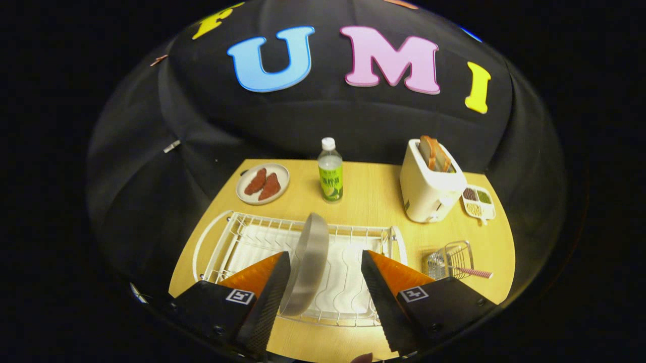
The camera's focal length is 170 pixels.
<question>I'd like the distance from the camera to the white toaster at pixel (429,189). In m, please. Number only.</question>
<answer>0.301</answer>
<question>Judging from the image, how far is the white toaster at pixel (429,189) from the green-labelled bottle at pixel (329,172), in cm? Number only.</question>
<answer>22.4</answer>
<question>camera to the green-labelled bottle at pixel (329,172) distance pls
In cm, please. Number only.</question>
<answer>36.9</answer>
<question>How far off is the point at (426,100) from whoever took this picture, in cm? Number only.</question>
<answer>42.4</answer>
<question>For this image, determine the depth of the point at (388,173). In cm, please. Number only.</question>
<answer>53.1</answer>
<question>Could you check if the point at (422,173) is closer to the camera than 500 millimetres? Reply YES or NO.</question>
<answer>YES</answer>
